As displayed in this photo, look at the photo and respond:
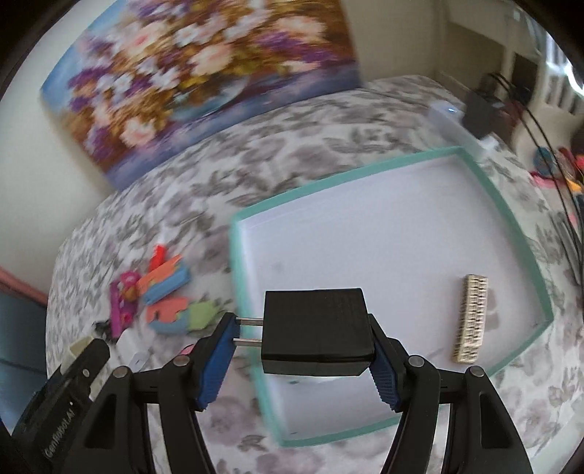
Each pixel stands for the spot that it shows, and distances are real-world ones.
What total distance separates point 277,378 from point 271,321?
11.6 centimetres

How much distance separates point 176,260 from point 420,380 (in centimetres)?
26.5

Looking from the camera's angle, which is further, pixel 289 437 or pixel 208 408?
pixel 208 408

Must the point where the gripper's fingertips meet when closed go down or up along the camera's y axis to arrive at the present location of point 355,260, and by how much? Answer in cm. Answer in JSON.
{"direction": "up", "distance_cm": 3.3}

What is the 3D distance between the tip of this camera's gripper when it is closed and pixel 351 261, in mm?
99

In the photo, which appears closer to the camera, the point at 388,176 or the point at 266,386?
the point at 266,386

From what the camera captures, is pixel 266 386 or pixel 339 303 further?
pixel 266 386

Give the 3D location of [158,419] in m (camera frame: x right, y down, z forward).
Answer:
(-0.174, 0.207, 0.188)

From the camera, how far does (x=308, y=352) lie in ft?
0.291

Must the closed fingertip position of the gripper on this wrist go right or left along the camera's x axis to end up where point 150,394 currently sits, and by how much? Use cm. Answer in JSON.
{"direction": "left", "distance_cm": 5.5}

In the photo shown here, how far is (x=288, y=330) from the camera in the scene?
0.096 m

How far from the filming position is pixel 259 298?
21.7 cm

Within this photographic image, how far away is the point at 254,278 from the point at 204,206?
14.3 centimetres

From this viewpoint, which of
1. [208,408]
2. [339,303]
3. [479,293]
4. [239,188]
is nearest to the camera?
[339,303]

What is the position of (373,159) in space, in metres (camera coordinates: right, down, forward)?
(0.097, -0.122, 0.251)

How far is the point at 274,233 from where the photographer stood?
240 mm

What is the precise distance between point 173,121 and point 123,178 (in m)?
0.195

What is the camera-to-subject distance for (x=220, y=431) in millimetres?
173

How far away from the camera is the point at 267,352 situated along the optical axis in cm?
8.9

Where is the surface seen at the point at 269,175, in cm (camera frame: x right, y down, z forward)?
(-3.5, -10.7, 28.1)

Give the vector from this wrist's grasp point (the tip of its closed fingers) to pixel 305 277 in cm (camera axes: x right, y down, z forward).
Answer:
(0.8, -1.7, 8.5)

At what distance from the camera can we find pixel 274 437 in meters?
0.140

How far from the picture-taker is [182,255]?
0.269m

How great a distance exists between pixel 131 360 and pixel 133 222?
25.7cm

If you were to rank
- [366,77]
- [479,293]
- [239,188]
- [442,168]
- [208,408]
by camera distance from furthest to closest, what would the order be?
[366,77] > [239,188] > [442,168] > [208,408] > [479,293]

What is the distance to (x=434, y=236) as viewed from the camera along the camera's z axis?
195mm

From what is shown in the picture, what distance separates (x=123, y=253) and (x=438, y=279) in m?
0.459
